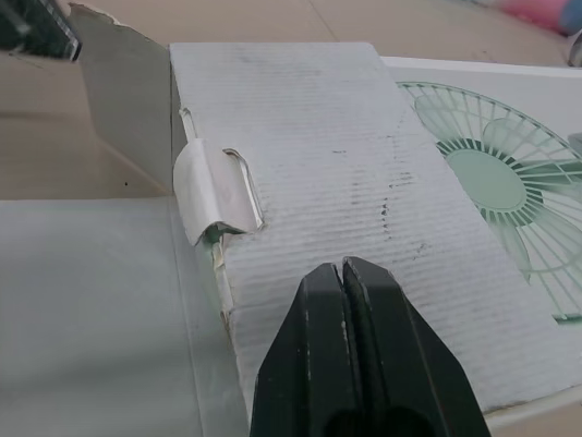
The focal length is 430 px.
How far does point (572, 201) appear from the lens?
0.146m

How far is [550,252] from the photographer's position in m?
0.126

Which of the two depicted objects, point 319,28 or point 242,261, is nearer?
point 242,261

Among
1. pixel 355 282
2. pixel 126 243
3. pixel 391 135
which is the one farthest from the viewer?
pixel 126 243

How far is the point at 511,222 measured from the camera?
13.1cm

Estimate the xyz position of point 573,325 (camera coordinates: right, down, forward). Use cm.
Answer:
(7.8, 2.9, 11.2)

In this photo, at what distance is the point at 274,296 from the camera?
0.101m

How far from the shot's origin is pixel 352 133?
0.141m

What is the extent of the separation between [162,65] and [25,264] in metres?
0.097

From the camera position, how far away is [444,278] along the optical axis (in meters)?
0.111

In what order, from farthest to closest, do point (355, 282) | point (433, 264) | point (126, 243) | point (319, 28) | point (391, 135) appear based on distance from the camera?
point (319, 28) > point (126, 243) > point (391, 135) > point (433, 264) > point (355, 282)

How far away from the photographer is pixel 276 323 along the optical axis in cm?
9.6

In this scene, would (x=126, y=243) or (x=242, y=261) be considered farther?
(x=126, y=243)

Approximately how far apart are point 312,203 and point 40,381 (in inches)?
4.45

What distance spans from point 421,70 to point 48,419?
191 mm

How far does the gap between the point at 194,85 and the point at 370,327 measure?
0.109m

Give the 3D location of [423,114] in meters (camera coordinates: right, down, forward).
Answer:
(0.050, -0.039, 0.160)

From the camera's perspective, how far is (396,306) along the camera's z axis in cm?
7.3

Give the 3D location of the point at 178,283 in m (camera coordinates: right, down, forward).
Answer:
(-0.048, 0.028, 0.181)

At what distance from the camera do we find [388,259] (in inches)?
4.42

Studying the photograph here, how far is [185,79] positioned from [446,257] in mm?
103
